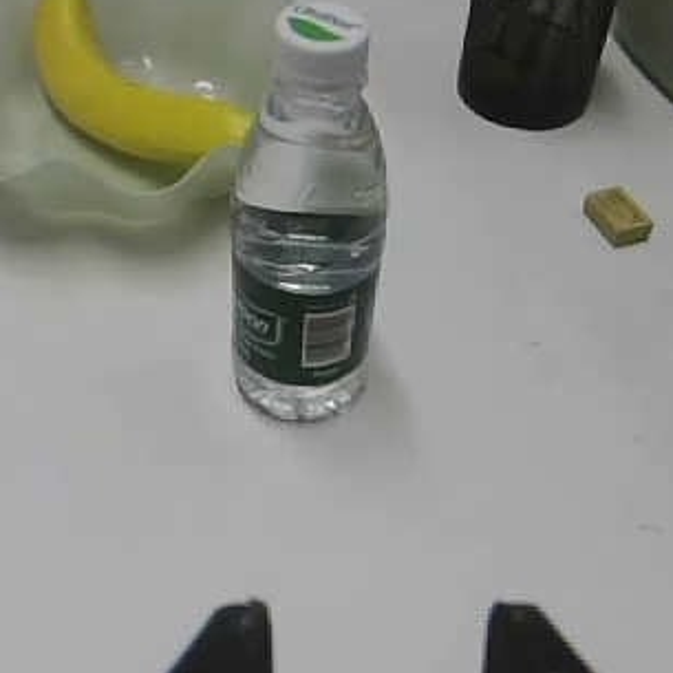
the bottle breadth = 55 millimeters
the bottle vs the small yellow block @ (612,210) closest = the bottle
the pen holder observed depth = 566 millimeters
